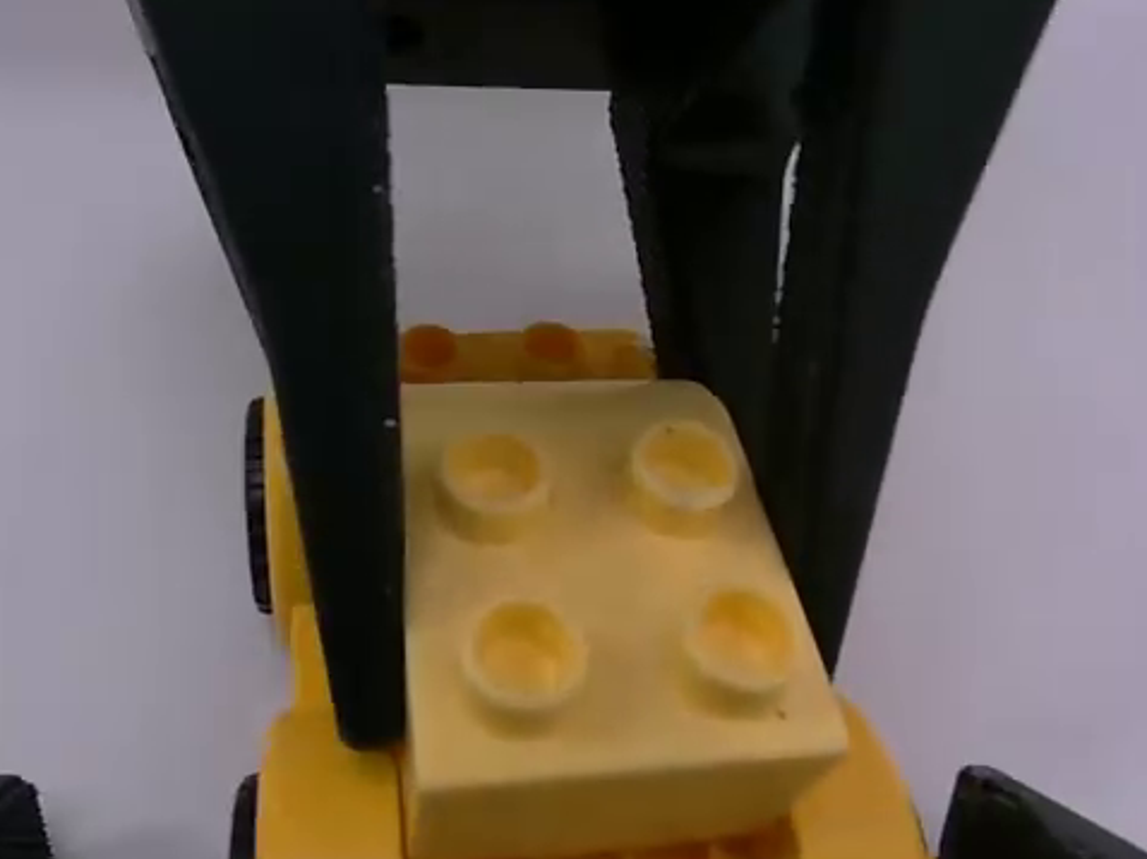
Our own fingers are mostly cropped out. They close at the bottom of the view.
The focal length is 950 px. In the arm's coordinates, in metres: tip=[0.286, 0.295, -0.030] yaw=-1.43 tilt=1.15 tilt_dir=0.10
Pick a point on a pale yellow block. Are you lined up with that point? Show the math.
Pale yellow block: at (615, 593)
Going straight down, the gripper lands at: (491, 828)
Offset right in the picture ≈ 0.007 m
Offset up in the picture ≈ 0.009 m
Picture right, in the arm's axes = (cos(yaw), sin(yaw)) = (cos(-1.43), sin(-1.43)) = (0.140, -0.990)
Picture up, in the arm's axes = (-sin(yaw), cos(yaw)) = (0.990, 0.140)
Move = offset right · picture right + offset up · picture up = 0.007 · (0.140, -0.990) + 0.009 · (0.990, 0.140) = (0.010, -0.006) m
Goal = tip + move = (0.286, 0.295) + (0.010, -0.006) = (0.296, 0.289) m
Length of the move = √(0.010² + (-0.006)²) = 0.012 m
Lined up (within 0.02 m)? 0.012 < 0.02, so yes
